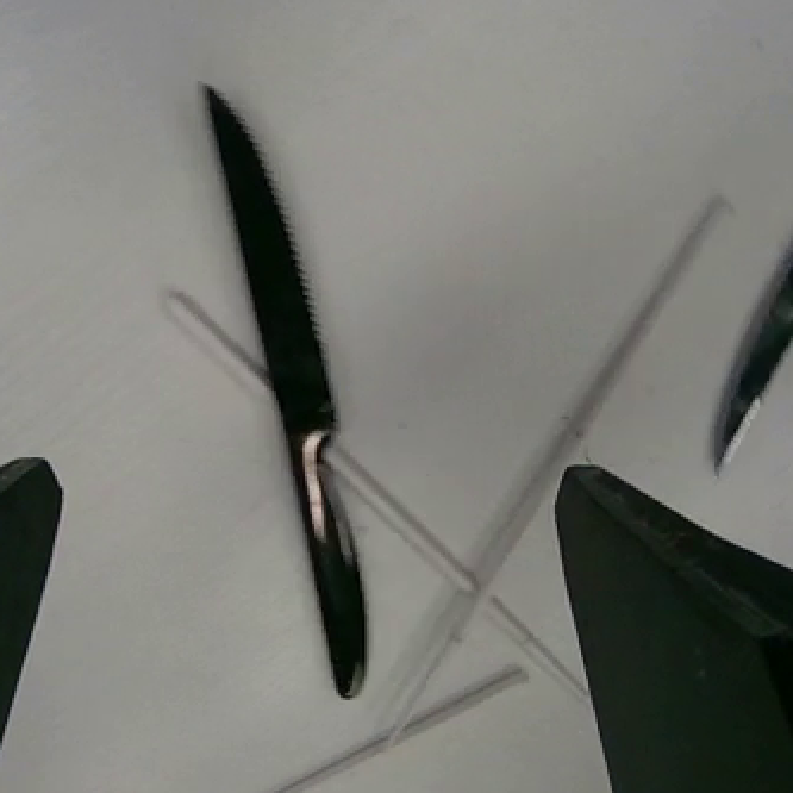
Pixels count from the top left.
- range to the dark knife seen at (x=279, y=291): 29.8 centimetres
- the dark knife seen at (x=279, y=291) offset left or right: Left by 1.5 centimetres
